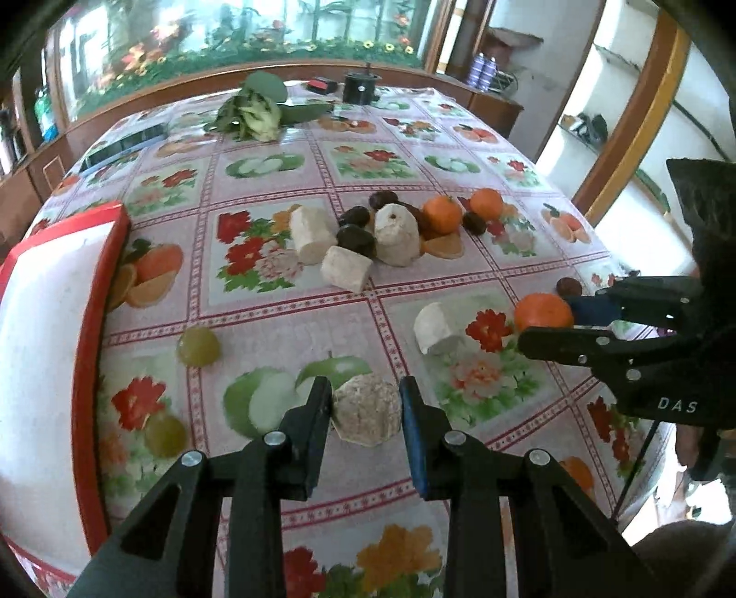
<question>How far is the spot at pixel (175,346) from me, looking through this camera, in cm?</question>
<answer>14.5 cm.</answer>
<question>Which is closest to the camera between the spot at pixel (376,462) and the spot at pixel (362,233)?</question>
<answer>The spot at pixel (376,462).</answer>
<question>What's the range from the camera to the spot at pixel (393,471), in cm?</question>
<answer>12.9 cm.</answer>
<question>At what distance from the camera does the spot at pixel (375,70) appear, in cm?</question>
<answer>93.4 cm.</answer>
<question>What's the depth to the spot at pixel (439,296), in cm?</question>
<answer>20.0 cm.</answer>
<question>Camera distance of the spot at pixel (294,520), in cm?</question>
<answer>10.7 cm.</answer>
